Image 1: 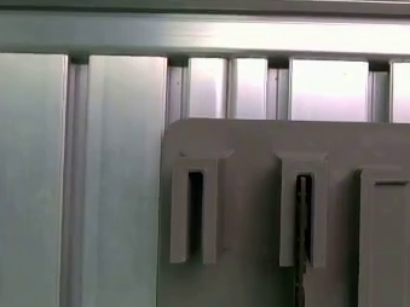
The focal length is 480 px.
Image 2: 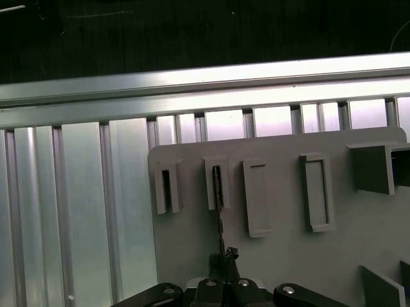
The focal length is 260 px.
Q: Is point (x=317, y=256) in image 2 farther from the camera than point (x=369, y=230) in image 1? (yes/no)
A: Yes
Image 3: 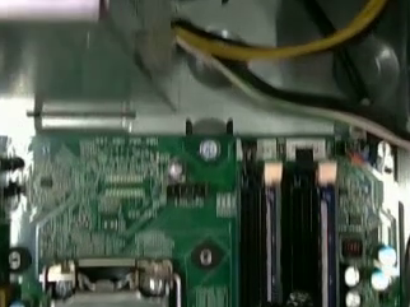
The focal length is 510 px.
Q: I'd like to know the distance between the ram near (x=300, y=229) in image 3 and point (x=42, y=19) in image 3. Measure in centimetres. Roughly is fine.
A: 15 cm
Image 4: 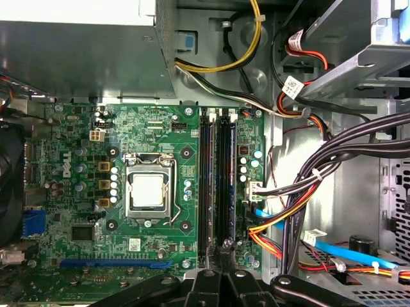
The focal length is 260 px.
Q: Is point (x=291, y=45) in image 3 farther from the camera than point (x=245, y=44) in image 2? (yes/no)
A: No
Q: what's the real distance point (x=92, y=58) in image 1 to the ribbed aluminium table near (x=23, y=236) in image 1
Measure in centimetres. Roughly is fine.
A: 7 cm
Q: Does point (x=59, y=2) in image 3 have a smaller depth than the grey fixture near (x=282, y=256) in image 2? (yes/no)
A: Yes
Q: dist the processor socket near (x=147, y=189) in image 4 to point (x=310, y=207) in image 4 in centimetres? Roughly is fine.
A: 18 cm
